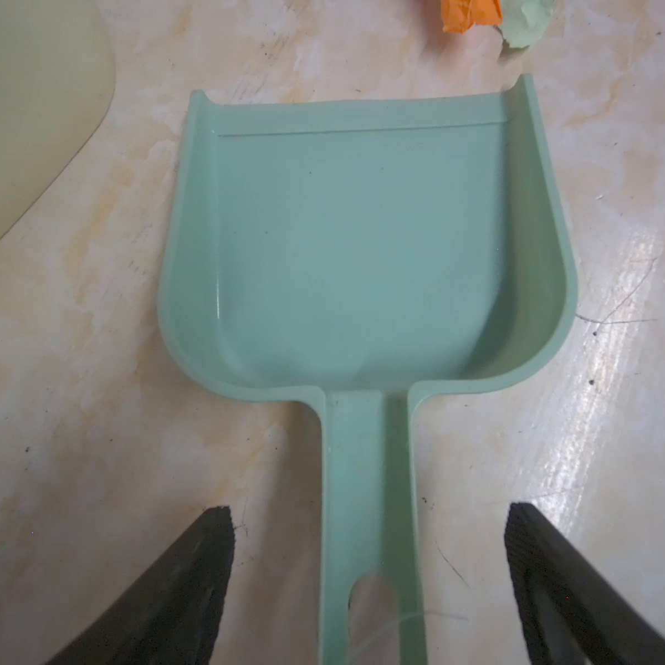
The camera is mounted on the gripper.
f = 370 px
Compute the lateral displacement of the dustpan at pixel 365,242 from the center of the fingertips.
Answer:
Right by 0.2 centimeters.
Is the gripper going to be short of the dustpan at pixel 365,242 even after moving 17 centimeters in the direction it points?
A. Yes B. No
Answer:
B
How far up or down in the gripper frame must the TCP shift to be aligned with the dustpan at pixel 365,242?
A. down by 4.5 centimeters B. up by 4.5 centimeters
Answer:
B
